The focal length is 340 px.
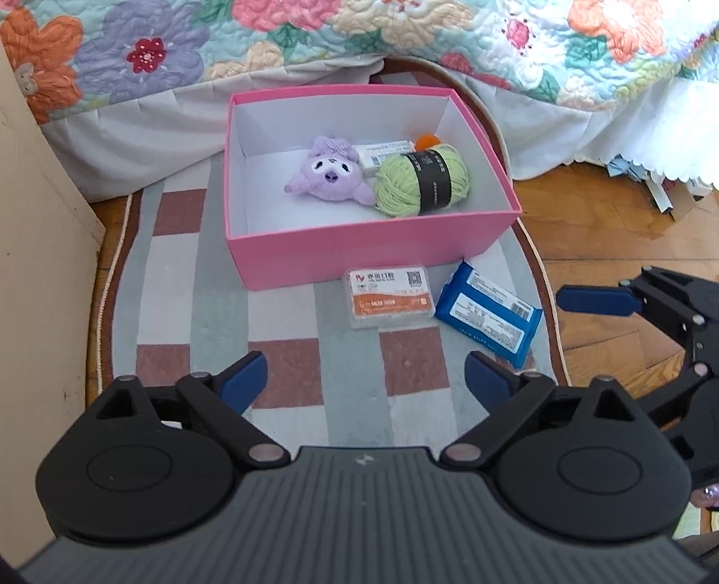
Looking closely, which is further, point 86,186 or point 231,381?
point 86,186

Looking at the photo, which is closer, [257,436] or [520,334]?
[257,436]

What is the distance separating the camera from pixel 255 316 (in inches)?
13.26

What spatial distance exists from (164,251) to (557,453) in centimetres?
41.1

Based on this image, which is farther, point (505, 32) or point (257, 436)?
point (505, 32)

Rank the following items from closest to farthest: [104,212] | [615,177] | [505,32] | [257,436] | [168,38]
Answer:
[257,436] → [168,38] → [505,32] → [104,212] → [615,177]

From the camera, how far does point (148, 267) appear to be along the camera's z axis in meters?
0.338

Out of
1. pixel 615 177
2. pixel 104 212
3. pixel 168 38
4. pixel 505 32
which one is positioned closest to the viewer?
pixel 168 38

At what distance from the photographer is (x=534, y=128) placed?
419 millimetres

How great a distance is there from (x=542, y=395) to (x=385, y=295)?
25.7 centimetres

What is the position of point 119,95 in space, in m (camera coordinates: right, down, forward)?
(-0.282, -0.211, 0.270)

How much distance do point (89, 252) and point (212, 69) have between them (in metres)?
0.271

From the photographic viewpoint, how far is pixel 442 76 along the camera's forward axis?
1.259ft

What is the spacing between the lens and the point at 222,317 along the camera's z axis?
33.0 cm

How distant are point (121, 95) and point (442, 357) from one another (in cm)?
48.0

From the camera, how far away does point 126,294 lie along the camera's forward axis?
31.9 centimetres

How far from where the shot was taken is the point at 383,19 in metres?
0.300

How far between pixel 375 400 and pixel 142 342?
0.257 metres

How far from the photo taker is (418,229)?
299mm

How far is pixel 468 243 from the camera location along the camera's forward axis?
1.162ft

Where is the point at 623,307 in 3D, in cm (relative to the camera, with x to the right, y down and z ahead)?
(15.7, 1.9, 15.6)

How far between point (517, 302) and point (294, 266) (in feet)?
0.842

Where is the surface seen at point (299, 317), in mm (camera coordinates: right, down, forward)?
(-66, 42, 345)
